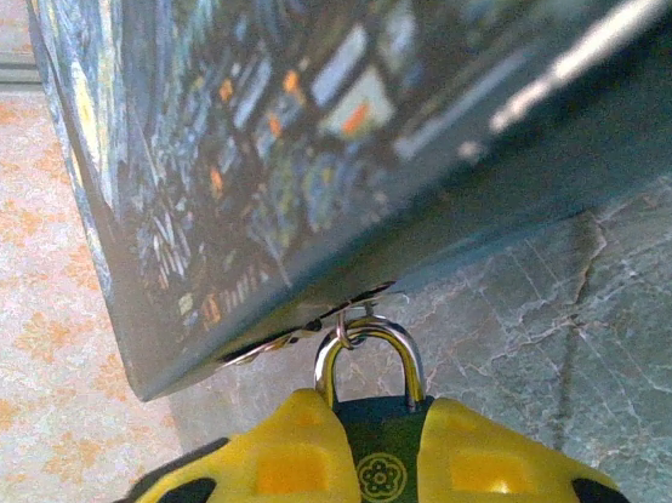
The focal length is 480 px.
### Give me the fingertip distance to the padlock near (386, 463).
0.9 cm

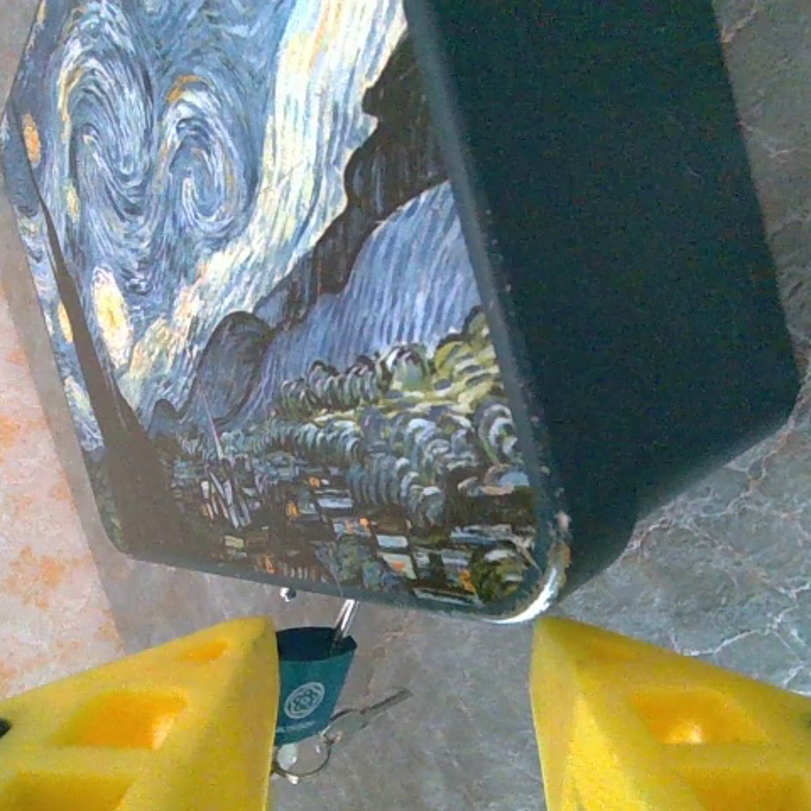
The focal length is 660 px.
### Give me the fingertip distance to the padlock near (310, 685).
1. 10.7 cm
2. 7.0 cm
2. 7.0 cm

